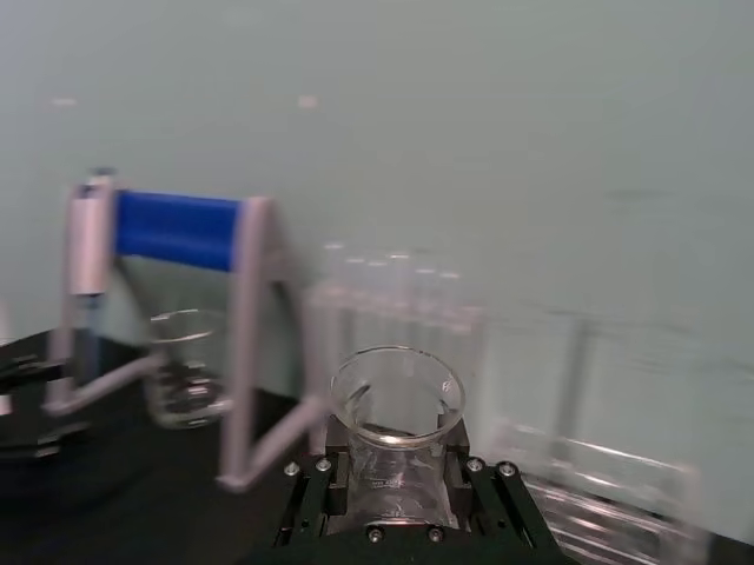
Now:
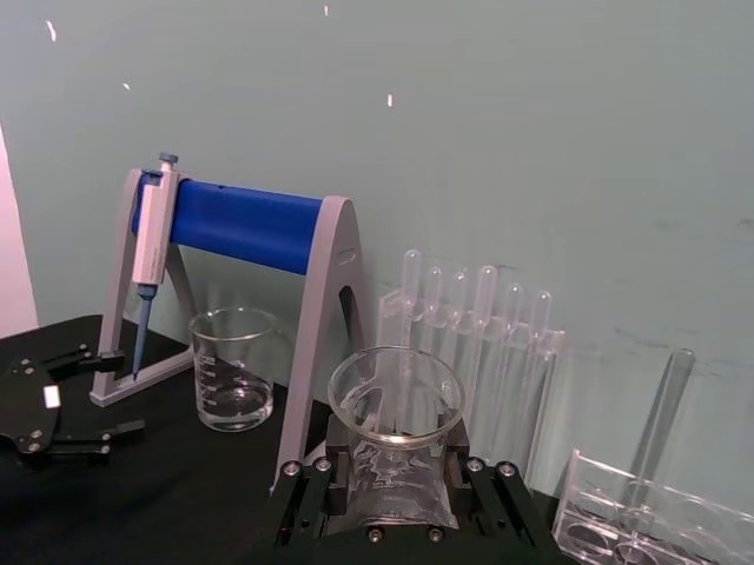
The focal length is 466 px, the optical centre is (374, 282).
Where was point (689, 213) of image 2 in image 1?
[573, 191]
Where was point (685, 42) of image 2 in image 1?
[552, 37]
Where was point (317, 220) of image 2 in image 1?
[241, 221]
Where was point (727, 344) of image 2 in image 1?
[616, 307]
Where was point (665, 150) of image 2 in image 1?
[547, 135]
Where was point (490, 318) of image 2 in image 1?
[413, 300]
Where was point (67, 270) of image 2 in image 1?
[24, 285]
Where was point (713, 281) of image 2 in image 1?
[599, 252]
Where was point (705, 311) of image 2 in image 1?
[595, 279]
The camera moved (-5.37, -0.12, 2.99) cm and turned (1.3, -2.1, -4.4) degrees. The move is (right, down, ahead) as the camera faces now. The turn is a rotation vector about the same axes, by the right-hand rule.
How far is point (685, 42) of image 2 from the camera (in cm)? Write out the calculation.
Match in image 1: (552, 37)
Lens distortion: small
With the camera's turn undone = (552, 37) rotated by (-1.3, 2.1, 4.4) degrees = (588, 62)
Disparity in x = 588 - 685 = -97 px
Pixels from centre = 588 - 374 = 214 px
Depth = (focal length * move right - pixels from centre * move ahead) / disparity = (466 * (-5.37) - 214 * 2.99) / (-97) = (-2502.42 - 639.86) / (-97) = -3142.28 / (-97) = 32.4 cm
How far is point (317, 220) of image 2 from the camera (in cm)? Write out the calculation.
Match in image 1: (241, 221)
Lens distortion: small
With the camera's turn undone = (241, 221) rotated by (-1.3, 2.1, 4.4) degrees = (264, 223)
Disparity in x = 264 - 317 = -53 px
Pixels from centre = 264 - 374 = -110 px
Depth = (focal length * move right - pixels from centre * move ahead) / disparity = (466 * (-5.37) - (-110) * 2.99) / (-53) = (-2502.42 - (-328.9)) / (-53) = -2173.52 / (-53) = 41.0 cm
